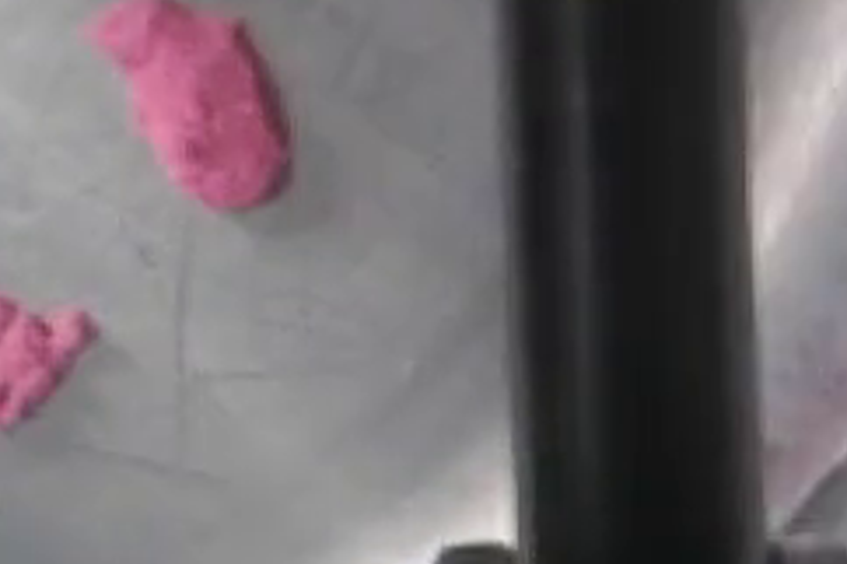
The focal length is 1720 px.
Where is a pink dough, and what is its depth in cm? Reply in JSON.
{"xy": [208, 106], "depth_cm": 16.4}
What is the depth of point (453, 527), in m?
0.17
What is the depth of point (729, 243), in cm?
11.0
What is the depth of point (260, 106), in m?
0.16
